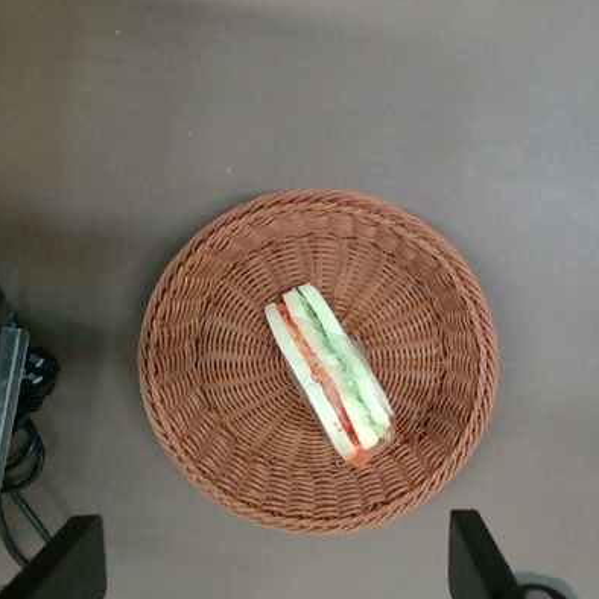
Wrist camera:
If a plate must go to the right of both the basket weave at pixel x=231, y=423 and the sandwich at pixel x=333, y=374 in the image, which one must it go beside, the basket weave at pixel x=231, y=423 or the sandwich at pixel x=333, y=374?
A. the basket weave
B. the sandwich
B. the sandwich
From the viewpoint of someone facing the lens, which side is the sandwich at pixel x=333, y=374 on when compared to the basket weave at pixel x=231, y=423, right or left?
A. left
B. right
A. left
